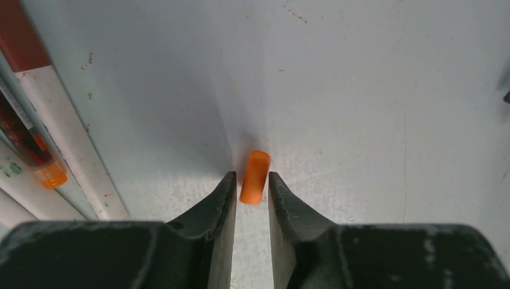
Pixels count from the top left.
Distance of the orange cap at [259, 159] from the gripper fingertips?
0.5 in
